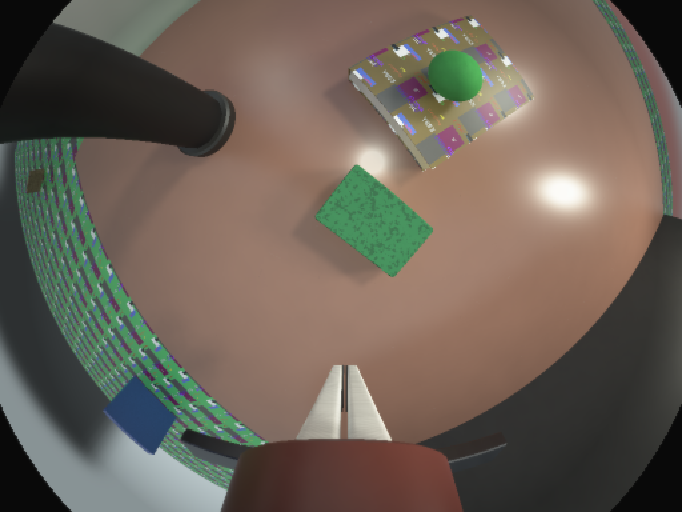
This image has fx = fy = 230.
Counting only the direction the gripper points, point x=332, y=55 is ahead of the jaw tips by 182 mm.
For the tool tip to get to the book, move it 81 mm to the right, 176 mm up and 152 mm forward.
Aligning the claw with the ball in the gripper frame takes 97 mm to the right and 193 mm up.
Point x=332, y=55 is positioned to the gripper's left.
